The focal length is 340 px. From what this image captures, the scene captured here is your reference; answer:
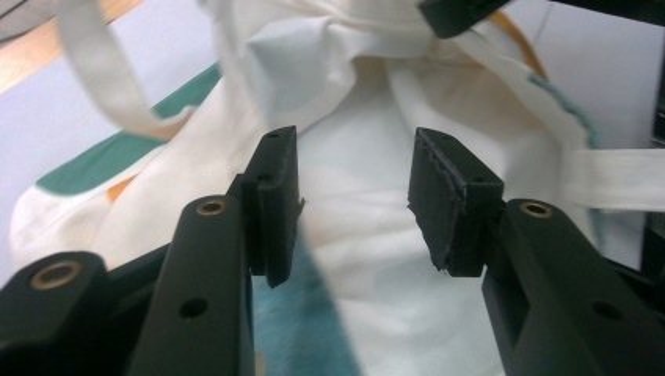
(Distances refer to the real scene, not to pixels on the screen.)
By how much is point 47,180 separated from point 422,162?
0.27 m

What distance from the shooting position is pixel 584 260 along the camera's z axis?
0.06 metres

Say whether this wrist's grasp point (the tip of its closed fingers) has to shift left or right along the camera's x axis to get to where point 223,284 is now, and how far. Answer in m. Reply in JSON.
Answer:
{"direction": "left", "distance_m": 0.023}

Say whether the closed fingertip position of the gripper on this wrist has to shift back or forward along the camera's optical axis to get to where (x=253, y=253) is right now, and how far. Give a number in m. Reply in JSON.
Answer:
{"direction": "back", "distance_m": 0.021}

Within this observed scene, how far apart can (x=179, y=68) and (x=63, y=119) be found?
10.5 cm

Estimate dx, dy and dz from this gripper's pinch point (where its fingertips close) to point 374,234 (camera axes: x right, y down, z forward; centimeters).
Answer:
(1.9, 3.1, 9.0)

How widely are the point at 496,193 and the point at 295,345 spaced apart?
0.418 ft

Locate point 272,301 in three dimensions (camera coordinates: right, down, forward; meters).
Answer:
(-0.031, 0.058, 0.174)

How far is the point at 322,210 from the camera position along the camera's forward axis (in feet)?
0.65

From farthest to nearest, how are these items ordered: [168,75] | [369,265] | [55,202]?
[168,75] > [55,202] > [369,265]

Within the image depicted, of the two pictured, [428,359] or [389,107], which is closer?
[428,359]

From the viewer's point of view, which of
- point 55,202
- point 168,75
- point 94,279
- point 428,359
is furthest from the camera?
point 168,75

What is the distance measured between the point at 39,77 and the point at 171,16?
5.39 inches

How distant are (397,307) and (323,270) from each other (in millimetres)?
43

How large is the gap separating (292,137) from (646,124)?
318 millimetres

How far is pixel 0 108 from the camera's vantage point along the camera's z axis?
0.958 ft

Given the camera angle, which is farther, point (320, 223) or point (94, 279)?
point (320, 223)

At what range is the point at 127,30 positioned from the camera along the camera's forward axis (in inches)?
13.76

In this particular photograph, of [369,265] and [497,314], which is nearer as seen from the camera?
[497,314]

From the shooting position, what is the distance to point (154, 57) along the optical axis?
32.7cm

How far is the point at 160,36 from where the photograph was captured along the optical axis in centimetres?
34.4

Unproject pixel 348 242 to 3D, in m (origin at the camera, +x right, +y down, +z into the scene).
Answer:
(0.009, 0.031, 0.194)

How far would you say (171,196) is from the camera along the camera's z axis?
211 mm

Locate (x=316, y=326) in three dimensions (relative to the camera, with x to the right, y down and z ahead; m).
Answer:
(-0.008, 0.069, 0.170)

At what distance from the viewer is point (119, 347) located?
0.220 ft

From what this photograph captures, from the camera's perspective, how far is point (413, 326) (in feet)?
0.56

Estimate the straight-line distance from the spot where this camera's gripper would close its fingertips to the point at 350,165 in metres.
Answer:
0.11
